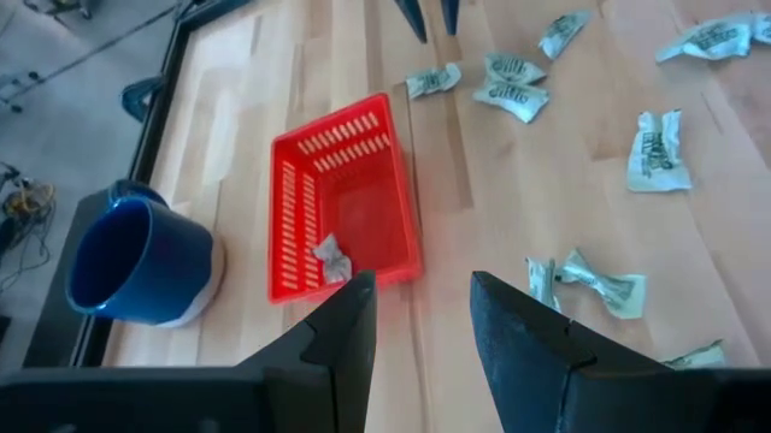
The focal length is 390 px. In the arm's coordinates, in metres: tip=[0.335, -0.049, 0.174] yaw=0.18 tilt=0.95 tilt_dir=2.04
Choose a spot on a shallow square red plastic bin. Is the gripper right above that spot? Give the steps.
Shallow square red plastic bin: at (339, 175)
Going straight down, the gripper lands at: (504, 379)
Error right in the picture ≈ -0.122 m
Error up in the picture ≈ 0.185 m
Picture right, in the arm's axes = (cos(yaw), sin(yaw)) = (cos(0.18), sin(0.18)) = (0.984, 0.179)
Picture up, in the arm's axes = (-sin(yaw), cos(yaw)) = (-0.179, 0.984)
Move = error right × picture right + error up × picture up = -0.122 × (0.984, 0.179) + 0.185 × (-0.179, 0.984) = (-0.153, 0.160) m
Target = tip + move = (0.335, -0.049) + (-0.153, 0.160) = (0.182, 0.111) m
Length of the move = √((-0.153)² + 0.160²) = 0.221 m
Lined up (within 0.02 m)? 0.221 ≥ 0.02, so no
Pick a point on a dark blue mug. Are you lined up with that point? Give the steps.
Dark blue mug: at (146, 274)
Going straight down, the gripper lands at: (504, 379)
Error right in the picture ≈ -0.256 m
Error up in the picture ≈ 0.081 m
Picture right, in the arm's axes = (cos(yaw), sin(yaw)) = (cos(0.18), sin(0.18)) = (0.984, 0.179)
Picture up, in the arm's axes = (-sin(yaw), cos(yaw)) = (-0.179, 0.984)
Move = error right × picture right + error up × picture up = -0.256 × (0.984, 0.179) + 0.081 × (-0.179, 0.984) = (-0.266, 0.034) m
Target = tip + move = (0.335, -0.049) + (-0.266, 0.034) = (0.069, -0.015) m
Length of the move = √((-0.266)² + 0.034²) = 0.268 m
Lined up (within 0.02 m)? 0.268 ≥ 0.02, so no
